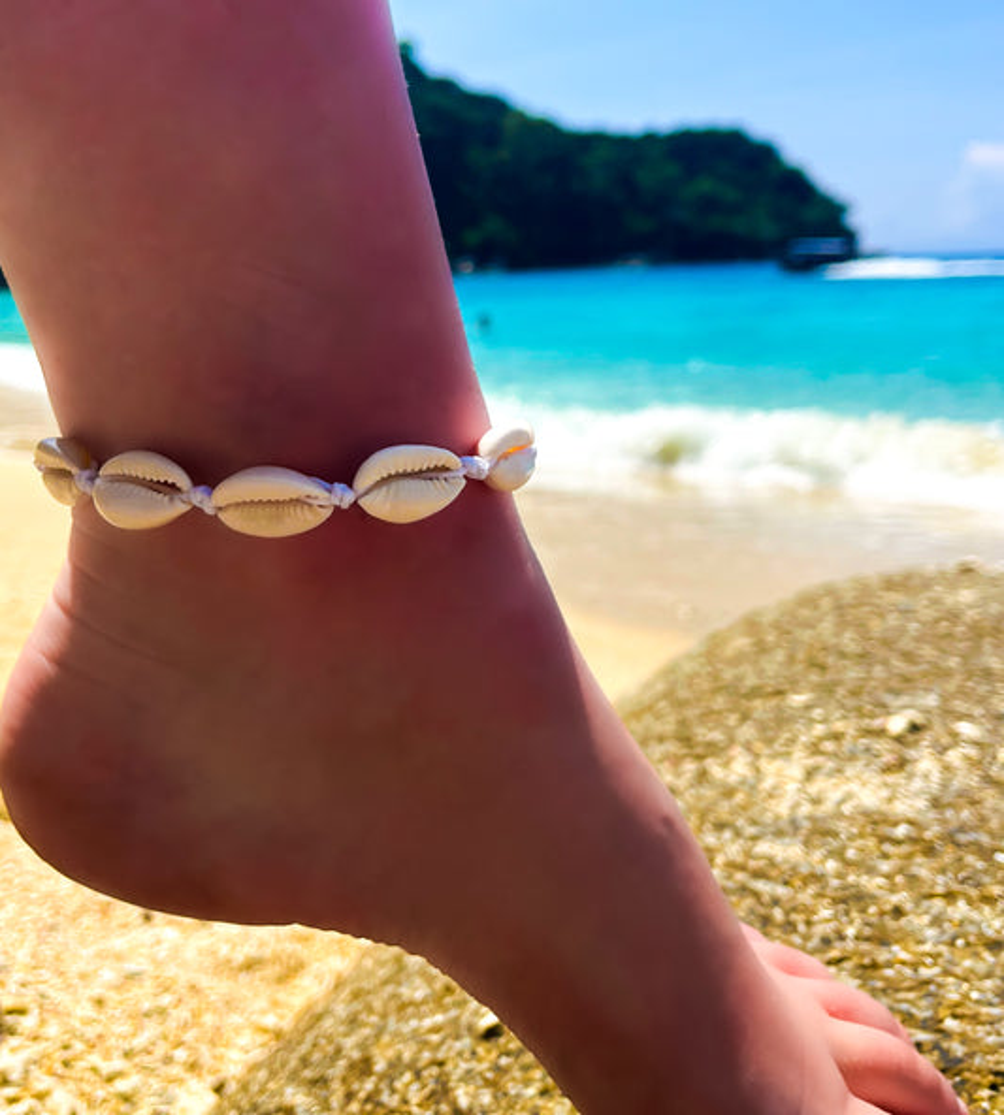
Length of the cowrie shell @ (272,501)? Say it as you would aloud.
two centimetres
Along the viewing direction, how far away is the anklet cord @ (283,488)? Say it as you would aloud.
thirty centimetres
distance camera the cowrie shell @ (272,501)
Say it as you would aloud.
thirty centimetres
